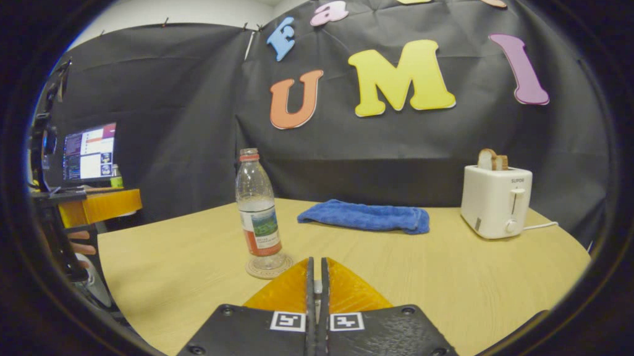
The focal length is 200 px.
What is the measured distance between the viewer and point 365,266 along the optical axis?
0.309 metres

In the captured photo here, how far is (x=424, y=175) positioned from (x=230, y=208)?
2.441ft

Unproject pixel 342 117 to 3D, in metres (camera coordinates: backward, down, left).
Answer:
(-0.722, -0.264, -0.098)

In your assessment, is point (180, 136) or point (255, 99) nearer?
point (180, 136)

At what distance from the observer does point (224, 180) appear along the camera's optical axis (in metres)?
1.069

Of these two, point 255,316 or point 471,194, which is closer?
point 255,316

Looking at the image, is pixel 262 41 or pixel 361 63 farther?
pixel 262 41

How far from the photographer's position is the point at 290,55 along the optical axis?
2.867 ft

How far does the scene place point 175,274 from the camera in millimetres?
248

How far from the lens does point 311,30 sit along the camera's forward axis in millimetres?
773

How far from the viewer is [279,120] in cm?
92.3

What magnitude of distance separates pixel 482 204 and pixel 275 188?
2.803 feet

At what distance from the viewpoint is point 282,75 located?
2.992 feet

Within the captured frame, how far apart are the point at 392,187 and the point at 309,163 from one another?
1.171ft

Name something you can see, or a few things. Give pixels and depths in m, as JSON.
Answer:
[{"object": "blue cloth", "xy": [364, 216], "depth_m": 0.534}]

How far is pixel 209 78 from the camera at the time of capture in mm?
983

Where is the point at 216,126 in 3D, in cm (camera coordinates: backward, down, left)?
(-103.8, -34.9, 60.4)

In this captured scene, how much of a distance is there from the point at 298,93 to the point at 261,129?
30.0 cm
